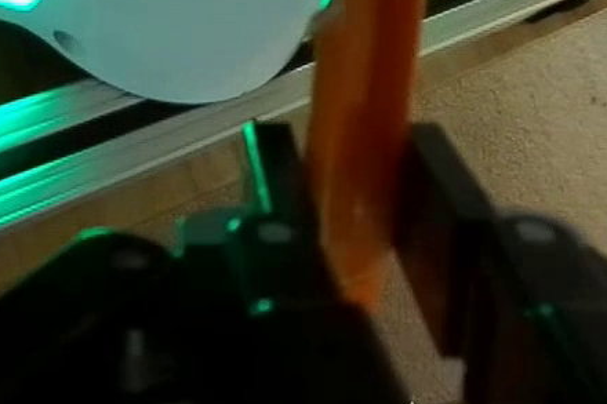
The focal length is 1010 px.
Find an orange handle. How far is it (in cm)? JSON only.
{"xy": [364, 43], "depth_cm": 15.4}
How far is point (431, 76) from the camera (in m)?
0.48
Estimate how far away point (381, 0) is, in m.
0.15
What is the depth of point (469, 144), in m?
1.53
